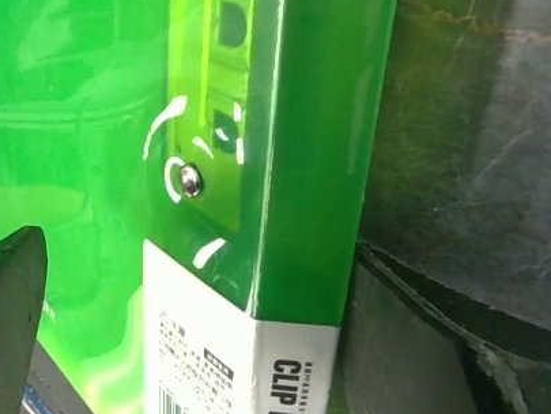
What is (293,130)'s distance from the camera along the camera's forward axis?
0.356 ft

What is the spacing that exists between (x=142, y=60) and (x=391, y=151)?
6.3 centimetres

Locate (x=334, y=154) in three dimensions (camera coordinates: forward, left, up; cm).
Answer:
(11.2, -1.0, 1.0)

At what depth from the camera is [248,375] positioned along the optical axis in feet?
0.447

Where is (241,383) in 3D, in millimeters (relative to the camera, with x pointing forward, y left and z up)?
(139, 8, -40)

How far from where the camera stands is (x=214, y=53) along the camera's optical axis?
11.6cm

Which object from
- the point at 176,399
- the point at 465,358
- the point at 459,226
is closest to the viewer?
the point at 465,358

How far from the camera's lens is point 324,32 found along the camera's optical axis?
0.102 metres

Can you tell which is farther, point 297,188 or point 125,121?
point 125,121

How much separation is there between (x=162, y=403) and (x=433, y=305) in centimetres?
10.2

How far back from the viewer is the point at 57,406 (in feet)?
1.025

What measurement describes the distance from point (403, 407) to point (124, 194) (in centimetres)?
9.2

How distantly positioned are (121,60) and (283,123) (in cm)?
6.0

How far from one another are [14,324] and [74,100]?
3.03 inches

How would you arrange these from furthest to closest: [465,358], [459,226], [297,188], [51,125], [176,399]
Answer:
1. [51,125]
2. [176,399]
3. [459,226]
4. [297,188]
5. [465,358]

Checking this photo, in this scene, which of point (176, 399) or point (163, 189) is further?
point (176, 399)

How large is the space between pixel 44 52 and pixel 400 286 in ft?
0.437

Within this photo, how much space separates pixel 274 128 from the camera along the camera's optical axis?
0.356 feet

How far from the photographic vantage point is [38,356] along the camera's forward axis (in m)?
0.306

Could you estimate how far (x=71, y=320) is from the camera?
0.210 meters

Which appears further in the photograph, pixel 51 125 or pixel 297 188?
pixel 51 125

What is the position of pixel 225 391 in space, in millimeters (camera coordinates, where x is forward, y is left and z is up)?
(144, 13, -44)

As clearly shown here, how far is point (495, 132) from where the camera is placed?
0.124 metres
